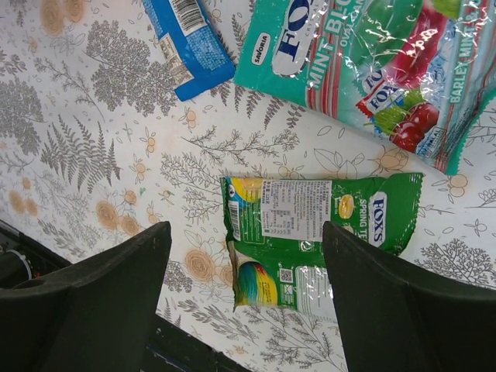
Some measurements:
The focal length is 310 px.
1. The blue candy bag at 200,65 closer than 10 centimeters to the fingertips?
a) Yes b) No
b
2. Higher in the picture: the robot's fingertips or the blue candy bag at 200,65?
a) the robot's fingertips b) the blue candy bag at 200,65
b
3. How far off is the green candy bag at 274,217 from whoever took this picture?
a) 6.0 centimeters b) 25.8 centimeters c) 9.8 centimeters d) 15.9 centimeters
b
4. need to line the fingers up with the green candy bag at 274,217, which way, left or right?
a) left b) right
b
